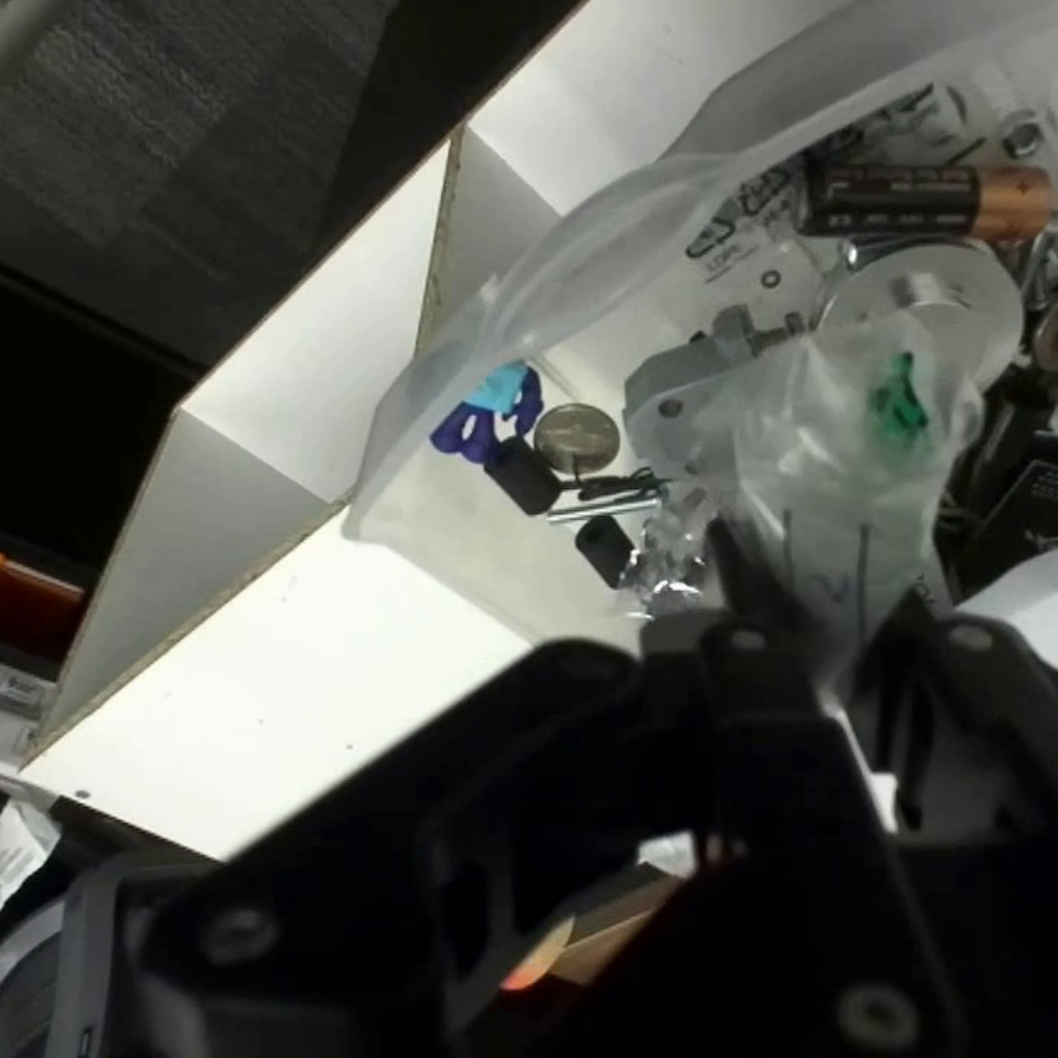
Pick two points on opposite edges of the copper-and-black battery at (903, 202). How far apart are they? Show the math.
True size ≈ 4.8 cm
Edges: (806, 201), (1054, 204)
Size in the image = √((1054 - 806)² + (204 - 201)²) = 248 px
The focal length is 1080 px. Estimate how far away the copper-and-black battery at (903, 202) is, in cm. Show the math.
Distance = focal length × true size / size in the image = 1080 × 4.8 / 248 = 20.9 cm
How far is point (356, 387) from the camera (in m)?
0.758
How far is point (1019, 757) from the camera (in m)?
0.097
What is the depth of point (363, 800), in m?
0.097
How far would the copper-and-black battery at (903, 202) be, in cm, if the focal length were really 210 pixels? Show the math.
Distance = focal length × true size / size in the image = 210 × 4.8 / 248 = 4.1 cm
